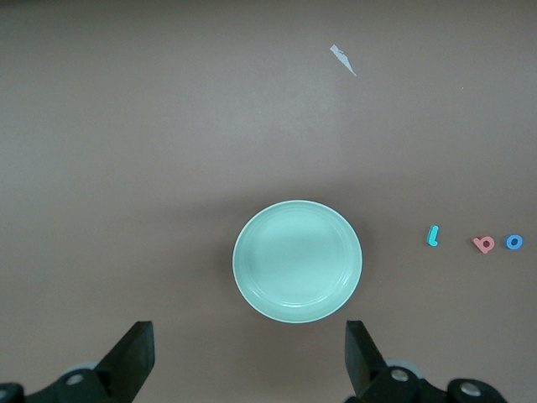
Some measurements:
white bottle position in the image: No white bottle in this image
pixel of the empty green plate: column 298, row 259
